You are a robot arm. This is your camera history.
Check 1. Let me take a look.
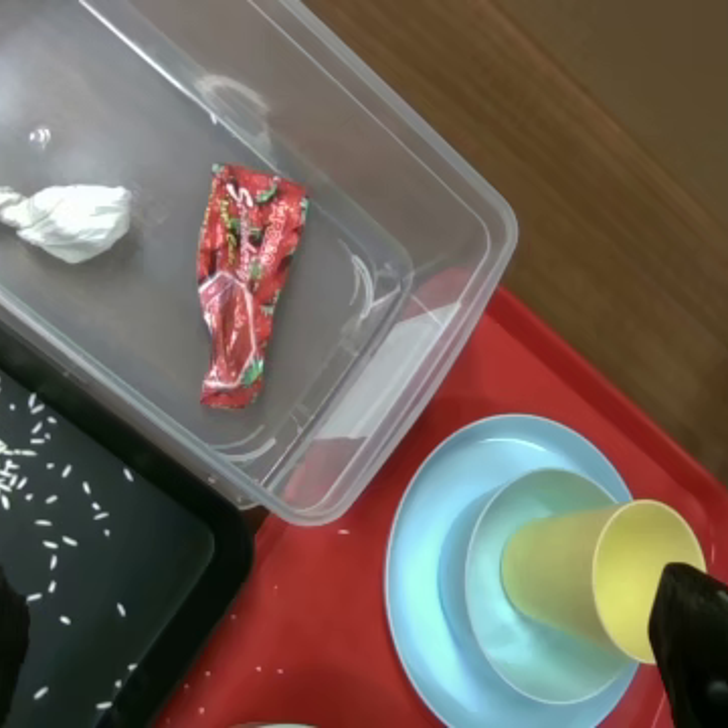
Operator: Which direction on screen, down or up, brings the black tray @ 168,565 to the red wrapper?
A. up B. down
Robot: A
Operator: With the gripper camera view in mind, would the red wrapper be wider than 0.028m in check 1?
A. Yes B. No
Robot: A
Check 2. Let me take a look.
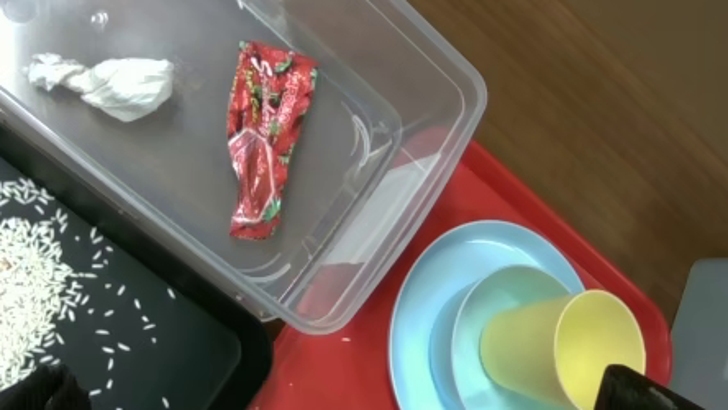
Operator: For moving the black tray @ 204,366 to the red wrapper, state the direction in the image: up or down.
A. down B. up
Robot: B
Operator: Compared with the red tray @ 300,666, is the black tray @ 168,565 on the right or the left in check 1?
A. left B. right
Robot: A
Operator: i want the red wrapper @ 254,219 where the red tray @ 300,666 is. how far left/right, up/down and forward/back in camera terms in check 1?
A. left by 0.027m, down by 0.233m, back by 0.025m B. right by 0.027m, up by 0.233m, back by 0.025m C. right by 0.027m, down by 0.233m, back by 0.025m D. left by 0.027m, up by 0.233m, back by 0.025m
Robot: C
